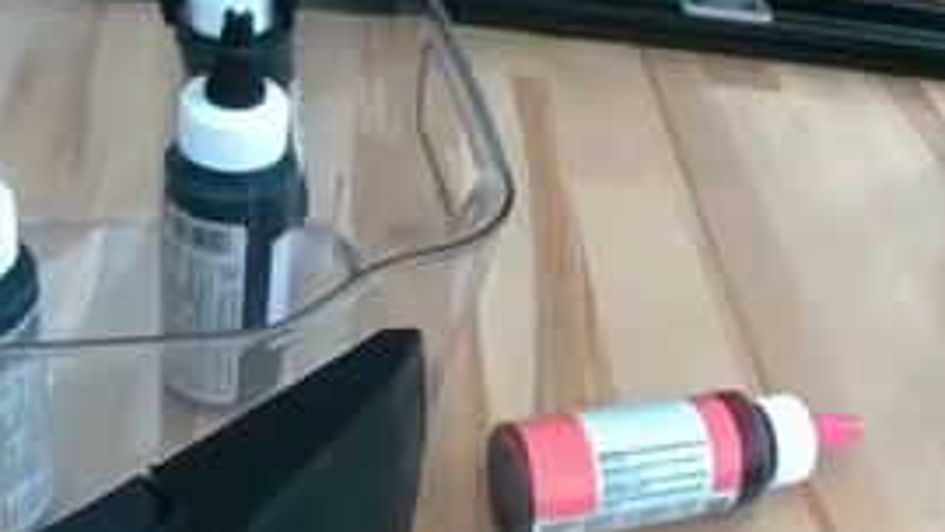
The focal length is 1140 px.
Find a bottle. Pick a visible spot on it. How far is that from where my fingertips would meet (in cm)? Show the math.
Where the fingertips would meet: at (746, 388), depth ≈ 10.9 cm
Bottle: at (628, 467), depth ≈ 31.1 cm
Ahead = object depth - fingertip depth = 31.1 - 10.9 = 20.2 cm
Right of the fingertips ≈ -1.3 cm
Down from the fingertips ≈ 5.6 cm
Distance = √(ahead² + right² + down²) = √(20.2² + (-1.3)² + 5.6²) = 21.0 cm
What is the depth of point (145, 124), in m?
0.438
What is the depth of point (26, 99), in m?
0.431
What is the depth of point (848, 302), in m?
0.449
